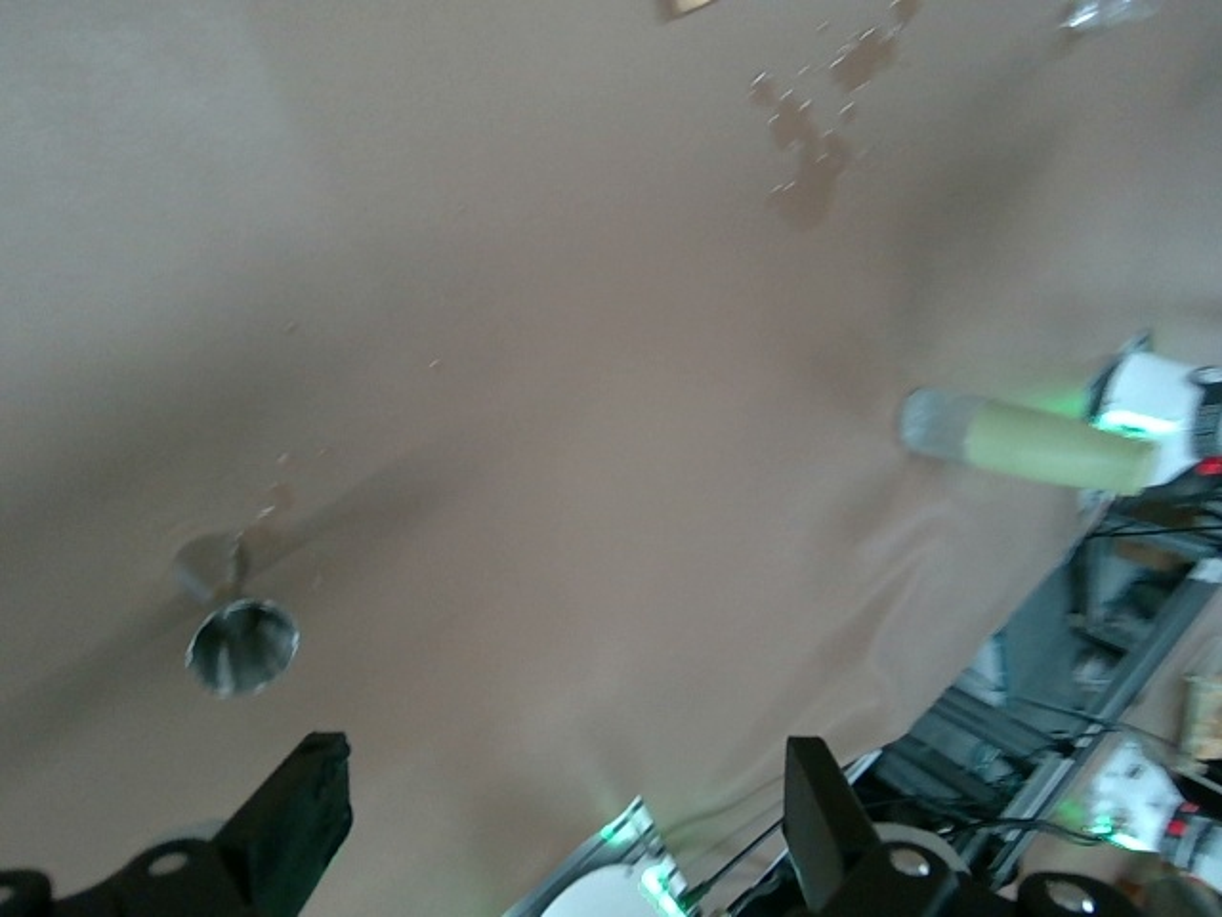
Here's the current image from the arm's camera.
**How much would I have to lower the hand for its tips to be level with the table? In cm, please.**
35.3 cm.

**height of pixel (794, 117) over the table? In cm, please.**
0.0 cm.

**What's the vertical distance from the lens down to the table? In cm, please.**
47.4 cm.

